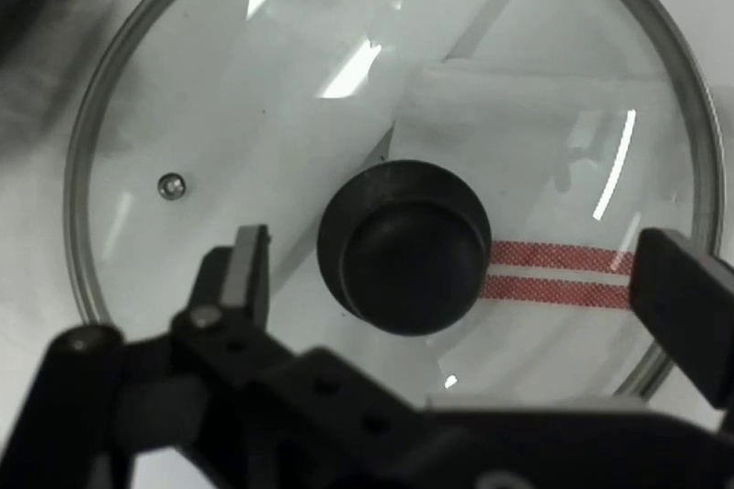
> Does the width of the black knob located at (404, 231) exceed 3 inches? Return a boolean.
False
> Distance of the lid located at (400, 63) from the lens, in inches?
About 10 inches
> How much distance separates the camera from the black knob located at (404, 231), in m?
About 0.20 meters
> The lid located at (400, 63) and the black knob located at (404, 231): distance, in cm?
About 8 centimeters
